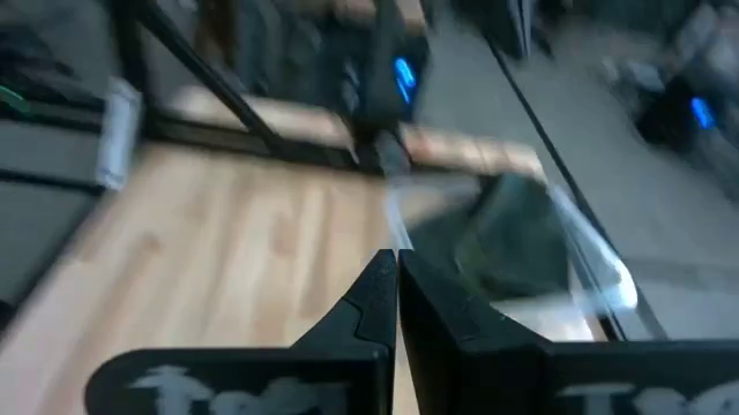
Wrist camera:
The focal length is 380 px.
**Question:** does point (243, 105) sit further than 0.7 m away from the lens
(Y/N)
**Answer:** N

